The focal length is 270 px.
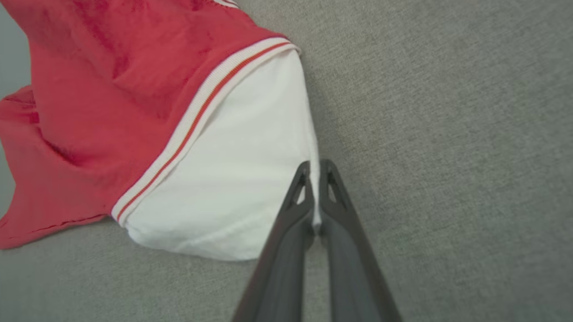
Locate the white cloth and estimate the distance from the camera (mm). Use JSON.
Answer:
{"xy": [241, 169], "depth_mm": 139}

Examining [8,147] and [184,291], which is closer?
[184,291]

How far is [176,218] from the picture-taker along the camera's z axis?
0.477 feet

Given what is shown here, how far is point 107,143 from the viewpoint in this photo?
20.0cm

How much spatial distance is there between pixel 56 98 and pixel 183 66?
12.4cm

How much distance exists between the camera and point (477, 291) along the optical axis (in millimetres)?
102

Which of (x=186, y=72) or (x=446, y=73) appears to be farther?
(x=186, y=72)

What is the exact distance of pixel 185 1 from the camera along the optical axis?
0.624 feet

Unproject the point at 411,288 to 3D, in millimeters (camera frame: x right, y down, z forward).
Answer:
(53, 54, 113)

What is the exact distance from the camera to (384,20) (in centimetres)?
14.7

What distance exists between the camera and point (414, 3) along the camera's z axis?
140 mm

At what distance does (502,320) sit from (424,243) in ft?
0.12

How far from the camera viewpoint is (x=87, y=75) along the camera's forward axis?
209 mm

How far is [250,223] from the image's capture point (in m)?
0.13

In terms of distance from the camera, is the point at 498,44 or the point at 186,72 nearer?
the point at 498,44

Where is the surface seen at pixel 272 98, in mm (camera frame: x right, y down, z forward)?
(-7, -33, 143)

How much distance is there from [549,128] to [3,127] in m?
0.43
